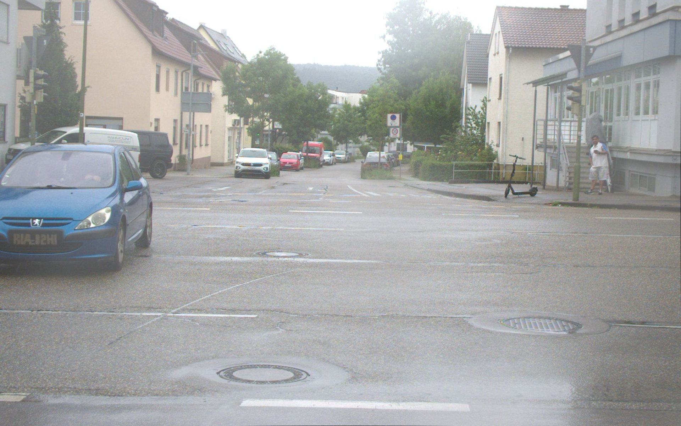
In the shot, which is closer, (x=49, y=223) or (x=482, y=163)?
(x=49, y=223)

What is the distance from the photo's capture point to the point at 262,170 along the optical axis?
61807 mm

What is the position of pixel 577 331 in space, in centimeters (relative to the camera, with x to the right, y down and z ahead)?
(221, 113, 1120)

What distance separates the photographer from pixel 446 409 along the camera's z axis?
27.0 feet

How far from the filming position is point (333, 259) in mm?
16482

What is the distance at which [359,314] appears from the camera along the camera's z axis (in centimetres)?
1200

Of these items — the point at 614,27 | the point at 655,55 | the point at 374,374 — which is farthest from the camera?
the point at 614,27

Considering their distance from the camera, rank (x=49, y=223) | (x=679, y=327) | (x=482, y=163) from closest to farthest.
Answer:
(x=679, y=327), (x=49, y=223), (x=482, y=163)

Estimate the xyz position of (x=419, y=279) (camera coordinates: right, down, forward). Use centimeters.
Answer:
(96, 84, 1440)

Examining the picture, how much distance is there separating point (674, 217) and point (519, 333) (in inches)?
555

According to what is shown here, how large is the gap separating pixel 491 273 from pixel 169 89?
166 ft

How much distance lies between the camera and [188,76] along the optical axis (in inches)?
2812

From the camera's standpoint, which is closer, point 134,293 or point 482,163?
point 134,293

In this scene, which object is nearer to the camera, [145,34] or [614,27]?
[614,27]

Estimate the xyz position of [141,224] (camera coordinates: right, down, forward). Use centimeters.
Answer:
(-250, 21, 1545)

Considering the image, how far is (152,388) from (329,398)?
1.28m

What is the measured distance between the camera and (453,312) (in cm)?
1220

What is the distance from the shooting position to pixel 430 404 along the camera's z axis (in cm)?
831

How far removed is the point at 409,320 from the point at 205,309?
208 centimetres

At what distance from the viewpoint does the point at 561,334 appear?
36.4 feet

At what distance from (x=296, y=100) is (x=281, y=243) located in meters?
55.6

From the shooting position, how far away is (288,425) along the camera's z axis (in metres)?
7.64

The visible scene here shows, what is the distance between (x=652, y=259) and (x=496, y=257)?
2.21 meters
